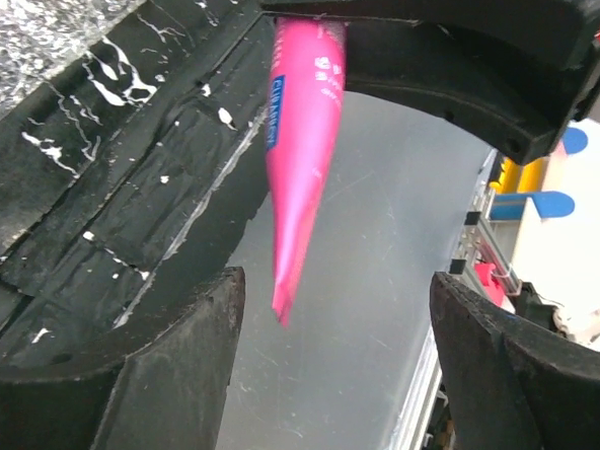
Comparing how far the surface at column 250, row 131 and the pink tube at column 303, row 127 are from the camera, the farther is the surface at column 250, row 131.
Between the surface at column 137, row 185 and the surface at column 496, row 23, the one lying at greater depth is the surface at column 137, row 185.
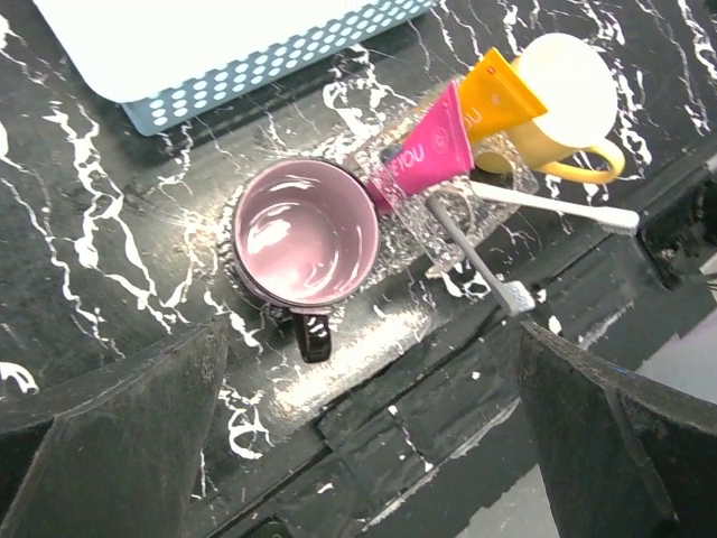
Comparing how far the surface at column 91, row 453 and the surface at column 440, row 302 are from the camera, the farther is the surface at column 440, row 302.
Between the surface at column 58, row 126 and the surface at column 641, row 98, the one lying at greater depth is the surface at column 641, row 98.
